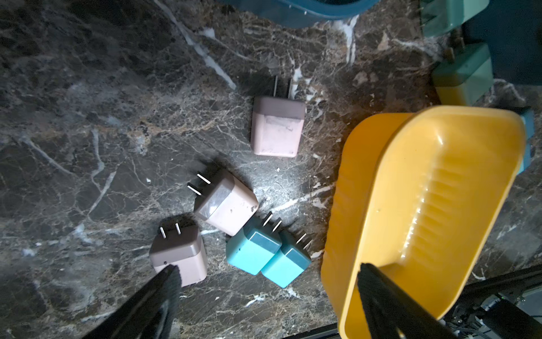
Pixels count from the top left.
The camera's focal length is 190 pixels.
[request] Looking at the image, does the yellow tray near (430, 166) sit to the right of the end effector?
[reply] yes
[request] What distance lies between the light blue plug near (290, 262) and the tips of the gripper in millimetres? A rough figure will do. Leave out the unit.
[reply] 116
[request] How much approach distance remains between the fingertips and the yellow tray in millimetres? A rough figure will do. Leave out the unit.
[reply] 150
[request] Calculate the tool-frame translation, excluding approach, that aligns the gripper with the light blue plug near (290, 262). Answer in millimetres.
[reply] 25 right, 87 down
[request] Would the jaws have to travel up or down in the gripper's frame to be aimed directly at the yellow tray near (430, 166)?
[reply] down
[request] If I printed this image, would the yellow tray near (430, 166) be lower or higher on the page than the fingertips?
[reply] higher
